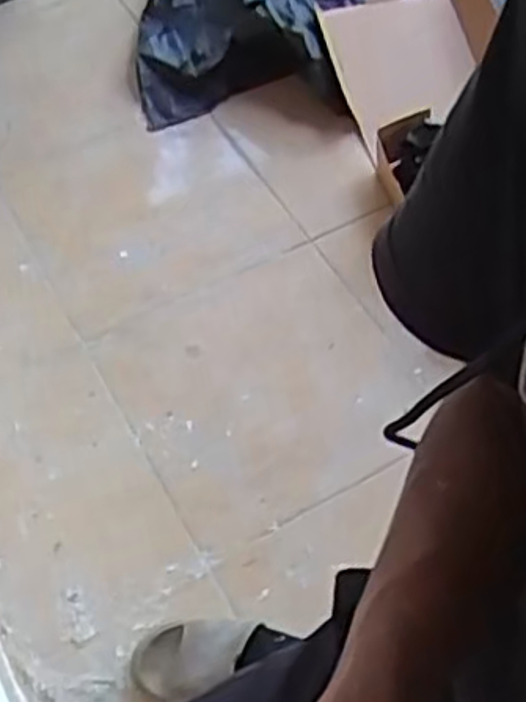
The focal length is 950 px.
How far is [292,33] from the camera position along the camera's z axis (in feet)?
5.373

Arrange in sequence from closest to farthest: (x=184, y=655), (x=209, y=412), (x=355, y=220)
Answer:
(x=184, y=655)
(x=209, y=412)
(x=355, y=220)

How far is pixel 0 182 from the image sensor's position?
1.625 m

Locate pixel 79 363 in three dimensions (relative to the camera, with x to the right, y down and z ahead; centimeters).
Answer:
(-27.6, 1.8, 143.6)

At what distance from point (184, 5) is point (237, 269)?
0.602 metres

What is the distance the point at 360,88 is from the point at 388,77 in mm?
63

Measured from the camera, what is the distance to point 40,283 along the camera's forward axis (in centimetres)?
150.1

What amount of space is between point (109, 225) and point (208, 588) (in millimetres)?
645

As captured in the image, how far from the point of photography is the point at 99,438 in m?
1.362

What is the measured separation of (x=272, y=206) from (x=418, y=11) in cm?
51.1

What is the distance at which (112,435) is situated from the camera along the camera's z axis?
1368 mm

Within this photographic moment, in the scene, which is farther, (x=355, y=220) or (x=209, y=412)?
(x=355, y=220)

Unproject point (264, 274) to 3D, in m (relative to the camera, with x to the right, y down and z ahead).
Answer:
(0.003, -0.122, 1.503)

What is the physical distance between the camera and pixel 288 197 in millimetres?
1610

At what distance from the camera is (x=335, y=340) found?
1.426 metres

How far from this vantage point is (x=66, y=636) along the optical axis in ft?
3.882

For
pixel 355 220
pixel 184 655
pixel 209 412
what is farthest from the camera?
pixel 355 220

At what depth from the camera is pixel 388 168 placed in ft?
5.168

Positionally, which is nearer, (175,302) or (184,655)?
(184,655)

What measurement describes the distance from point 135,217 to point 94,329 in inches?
9.19

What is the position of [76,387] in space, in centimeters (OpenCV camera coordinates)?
(-27.6, 5.3, 141.1)

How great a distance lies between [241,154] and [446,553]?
4.407 feet
